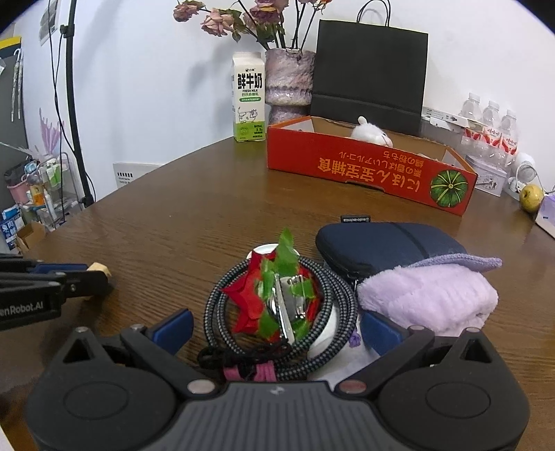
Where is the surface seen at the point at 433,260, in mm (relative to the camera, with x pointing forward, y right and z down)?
(146, 101, 6)

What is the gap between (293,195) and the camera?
328mm

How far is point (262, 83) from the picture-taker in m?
0.516

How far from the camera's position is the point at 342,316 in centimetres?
13.7

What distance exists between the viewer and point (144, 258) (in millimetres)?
214

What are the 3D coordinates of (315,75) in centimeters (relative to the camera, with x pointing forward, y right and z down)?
(48.7, 8.5, -40.0)

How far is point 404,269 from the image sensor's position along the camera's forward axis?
0.141 metres

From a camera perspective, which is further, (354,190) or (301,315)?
(354,190)

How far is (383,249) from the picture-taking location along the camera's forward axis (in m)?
0.172

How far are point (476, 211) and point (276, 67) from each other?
51.8cm

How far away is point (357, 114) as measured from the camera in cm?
50.3

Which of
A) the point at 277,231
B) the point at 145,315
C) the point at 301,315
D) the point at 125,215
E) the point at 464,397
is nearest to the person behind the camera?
the point at 464,397

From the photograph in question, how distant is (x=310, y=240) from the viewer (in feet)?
0.802

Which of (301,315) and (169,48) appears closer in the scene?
(301,315)

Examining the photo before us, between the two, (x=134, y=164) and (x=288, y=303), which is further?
(x=134, y=164)

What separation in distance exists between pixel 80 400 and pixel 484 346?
0.120 metres

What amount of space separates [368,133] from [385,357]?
33.2 cm

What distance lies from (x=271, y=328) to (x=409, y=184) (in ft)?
1.004

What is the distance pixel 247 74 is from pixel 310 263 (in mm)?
538

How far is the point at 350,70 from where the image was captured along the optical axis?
1.485ft

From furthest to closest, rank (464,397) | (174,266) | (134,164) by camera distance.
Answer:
(134,164)
(174,266)
(464,397)

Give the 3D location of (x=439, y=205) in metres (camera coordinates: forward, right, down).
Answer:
(0.323, 0.238, -0.066)

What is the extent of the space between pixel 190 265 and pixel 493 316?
0.891ft
